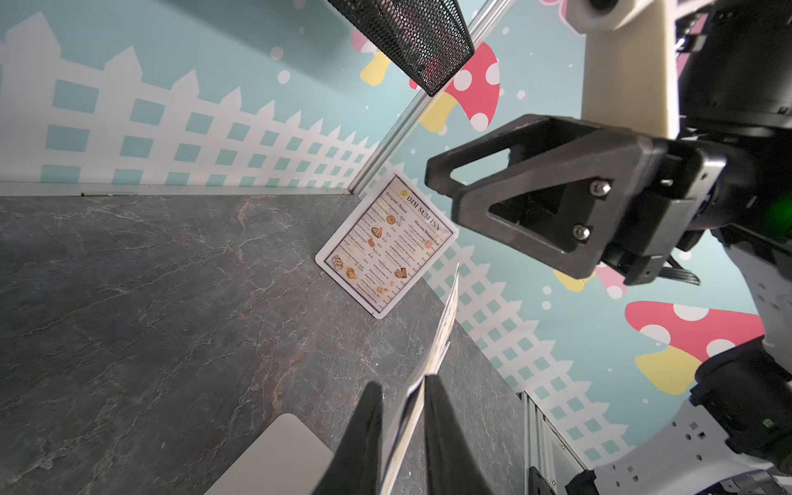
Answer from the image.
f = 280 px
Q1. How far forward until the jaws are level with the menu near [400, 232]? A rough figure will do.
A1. Approximately 389 mm.

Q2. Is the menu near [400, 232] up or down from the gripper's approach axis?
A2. The gripper should go down.

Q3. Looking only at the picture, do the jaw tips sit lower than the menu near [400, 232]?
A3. Yes.

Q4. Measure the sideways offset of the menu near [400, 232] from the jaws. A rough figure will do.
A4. Close to 2 mm right.

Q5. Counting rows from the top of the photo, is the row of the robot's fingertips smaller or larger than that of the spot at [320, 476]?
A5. The row number is smaller for the robot's fingertips.

